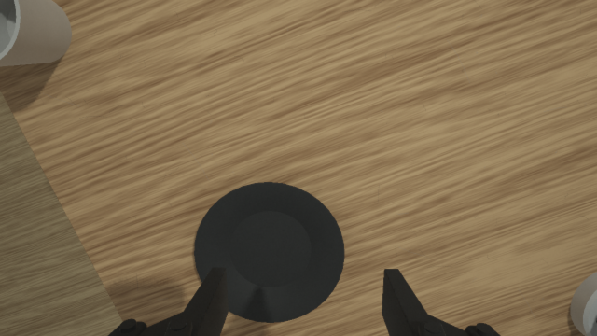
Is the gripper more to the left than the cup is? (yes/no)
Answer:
No
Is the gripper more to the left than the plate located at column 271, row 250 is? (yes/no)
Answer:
No
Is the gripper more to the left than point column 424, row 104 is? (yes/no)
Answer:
Yes
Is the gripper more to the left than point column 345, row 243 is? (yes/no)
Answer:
Yes
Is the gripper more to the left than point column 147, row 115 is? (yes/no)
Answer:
No
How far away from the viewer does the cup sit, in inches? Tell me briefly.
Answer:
The camera is 10.4 inches from the cup.
